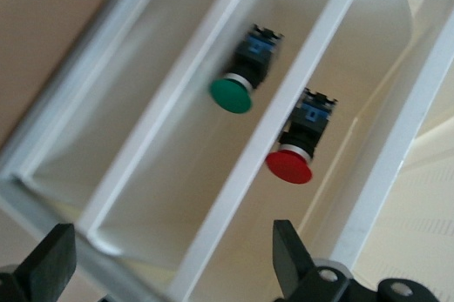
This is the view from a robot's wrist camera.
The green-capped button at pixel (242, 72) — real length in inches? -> 3.1 in
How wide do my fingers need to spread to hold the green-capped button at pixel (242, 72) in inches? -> 1.3 in
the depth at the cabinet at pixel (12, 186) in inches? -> 9.1 in
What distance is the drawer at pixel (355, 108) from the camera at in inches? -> 16.8 in
